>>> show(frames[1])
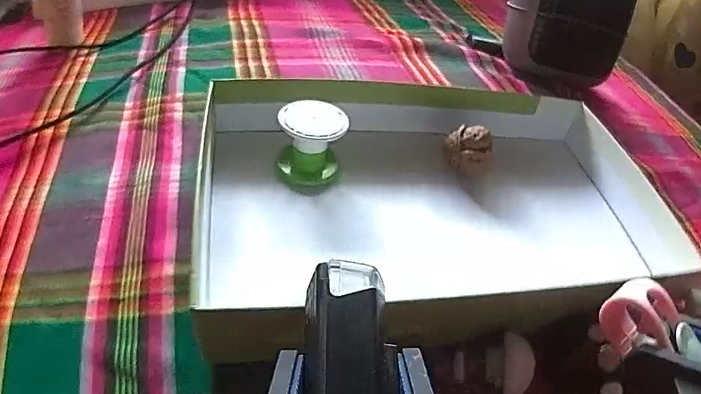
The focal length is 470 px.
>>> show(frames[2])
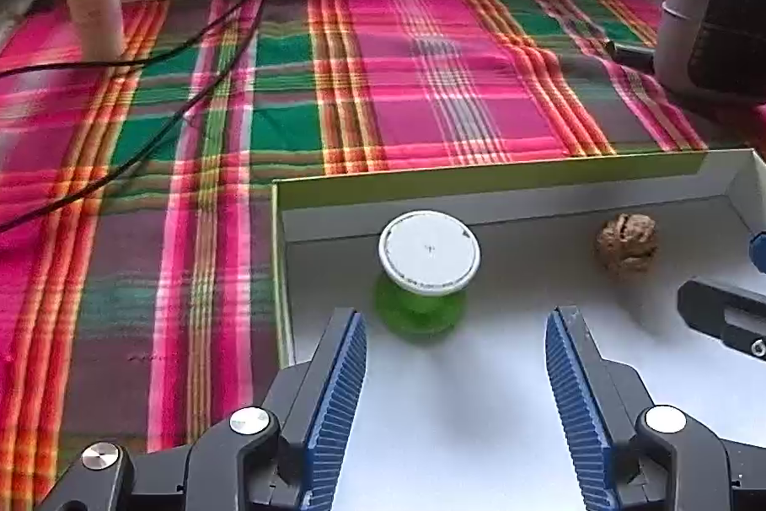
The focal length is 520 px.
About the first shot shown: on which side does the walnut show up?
Right.

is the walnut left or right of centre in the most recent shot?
Right.

